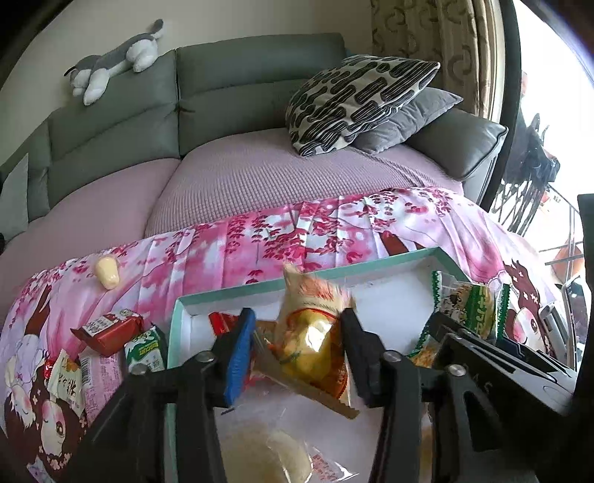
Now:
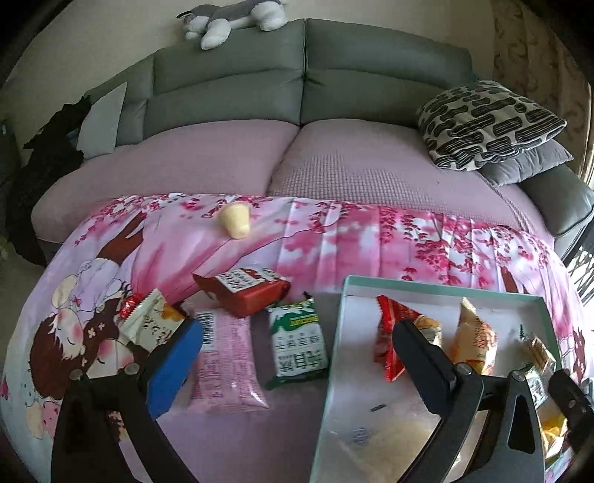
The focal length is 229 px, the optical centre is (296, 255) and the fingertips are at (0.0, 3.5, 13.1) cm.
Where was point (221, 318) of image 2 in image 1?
[94, 360]
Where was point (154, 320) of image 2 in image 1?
[63, 375]
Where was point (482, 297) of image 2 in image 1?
[349, 273]
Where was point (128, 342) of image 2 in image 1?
[56, 398]
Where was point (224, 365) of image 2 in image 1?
[98, 397]
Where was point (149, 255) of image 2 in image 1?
[55, 322]
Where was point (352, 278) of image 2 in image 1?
[184, 299]
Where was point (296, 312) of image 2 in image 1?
[142, 342]
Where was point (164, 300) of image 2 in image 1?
[67, 356]
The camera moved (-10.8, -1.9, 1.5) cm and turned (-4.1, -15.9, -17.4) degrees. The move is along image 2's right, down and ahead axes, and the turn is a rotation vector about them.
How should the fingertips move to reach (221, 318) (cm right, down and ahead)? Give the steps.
In image 1: (94, 360)
Lens distortion: too large to triangulate
Depth ≈ 18.0 cm
Right of the camera ≈ -6.2 cm
Down from the camera ≈ 5.3 cm
From the fingertips = (right, down, depth) - fingertips = (-6.2, 5.3, 18.0) - (0.0, 3.5, 13.1) = (-6.2, 1.8, 4.9) cm
Would the fingertips close on that exact spot? no
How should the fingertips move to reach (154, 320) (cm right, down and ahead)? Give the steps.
In image 1: (63, 375)
Lens distortion: too large to triangulate
Depth ≈ 19.0 cm
Right of the camera ≈ -14.1 cm
Down from the camera ≈ 6.5 cm
From the fingertips = (right, down, depth) - fingertips = (-14.1, 6.5, 19.0) - (0.0, 3.5, 13.1) = (-14.1, 3.0, 5.9) cm
Would the fingertips close on that exact spot? no
